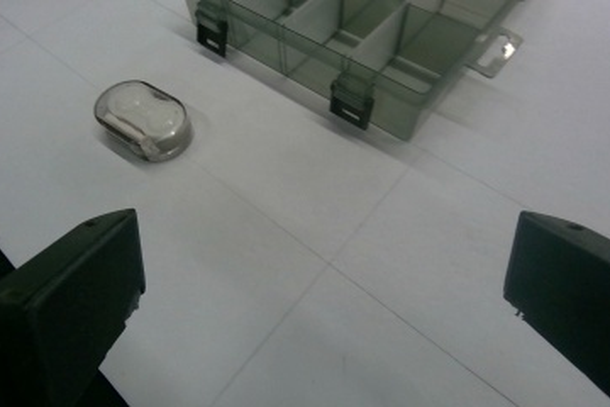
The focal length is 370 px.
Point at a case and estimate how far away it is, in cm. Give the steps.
Position in the image: (141, 121)
Edge pixels: (125, 143), (166, 93)
Span in the image = √((166 − 125)² + (143 − 93)²) = 65 px
Actual span ≈ 4.1 cm
Depth = focal length × actual span ÷ span in the image = 370 × 4.1 ÷ 65 = 23.3 cm
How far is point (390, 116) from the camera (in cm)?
21.2
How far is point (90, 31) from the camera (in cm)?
29.5
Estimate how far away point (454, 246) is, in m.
0.19
